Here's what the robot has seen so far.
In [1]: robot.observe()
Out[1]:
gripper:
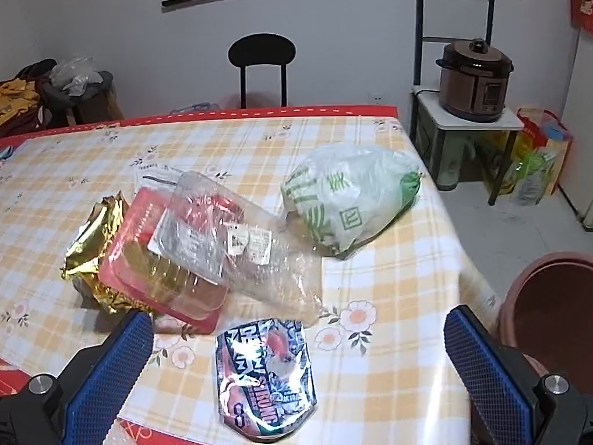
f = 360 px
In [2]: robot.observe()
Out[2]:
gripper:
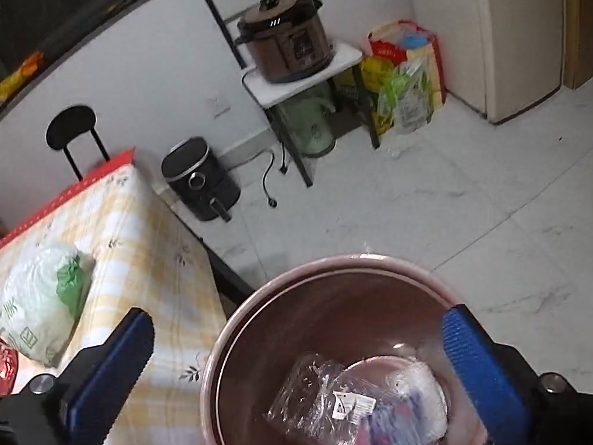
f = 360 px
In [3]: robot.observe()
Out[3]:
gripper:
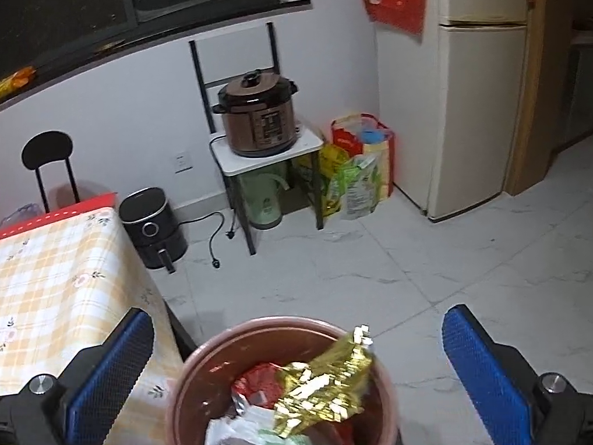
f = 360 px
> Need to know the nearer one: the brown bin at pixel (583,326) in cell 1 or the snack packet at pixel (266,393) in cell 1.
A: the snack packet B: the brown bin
A
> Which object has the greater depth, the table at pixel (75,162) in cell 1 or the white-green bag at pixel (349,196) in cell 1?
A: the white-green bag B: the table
B
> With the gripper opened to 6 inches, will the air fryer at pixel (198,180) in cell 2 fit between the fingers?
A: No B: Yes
A
